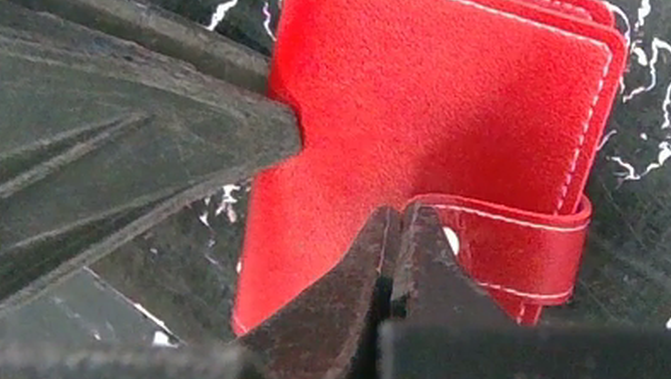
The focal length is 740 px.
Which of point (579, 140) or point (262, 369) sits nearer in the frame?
point (262, 369)

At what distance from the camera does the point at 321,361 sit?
7.5 cm

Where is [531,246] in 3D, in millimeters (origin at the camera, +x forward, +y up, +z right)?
(156, -12, 42)

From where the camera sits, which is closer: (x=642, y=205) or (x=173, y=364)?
(x=173, y=364)

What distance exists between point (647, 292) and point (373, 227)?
7.6cm

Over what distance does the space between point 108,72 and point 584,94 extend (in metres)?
0.091

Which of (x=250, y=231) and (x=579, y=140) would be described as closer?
(x=579, y=140)

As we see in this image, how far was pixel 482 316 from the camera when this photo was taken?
0.085 meters

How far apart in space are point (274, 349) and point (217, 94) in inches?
3.40

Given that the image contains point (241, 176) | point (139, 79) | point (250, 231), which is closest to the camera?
point (139, 79)

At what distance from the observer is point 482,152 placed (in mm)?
157

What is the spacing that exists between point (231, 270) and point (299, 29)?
0.081 m

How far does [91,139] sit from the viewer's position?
0.149 meters

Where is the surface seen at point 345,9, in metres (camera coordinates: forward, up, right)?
(0.157, 0.039, 0.002)

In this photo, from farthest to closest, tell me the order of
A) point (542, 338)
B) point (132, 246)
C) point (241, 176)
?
1. point (132, 246)
2. point (241, 176)
3. point (542, 338)

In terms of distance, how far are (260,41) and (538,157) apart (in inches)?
3.07

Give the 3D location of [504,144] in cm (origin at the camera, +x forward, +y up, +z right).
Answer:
(15.4, 1.0, 3.6)

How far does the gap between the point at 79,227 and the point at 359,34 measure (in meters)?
0.070

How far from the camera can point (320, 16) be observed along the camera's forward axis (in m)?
0.161

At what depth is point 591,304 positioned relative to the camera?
17.1 cm

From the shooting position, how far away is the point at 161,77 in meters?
0.149

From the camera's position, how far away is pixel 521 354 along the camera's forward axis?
0.108ft

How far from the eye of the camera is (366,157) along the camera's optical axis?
0.551ft
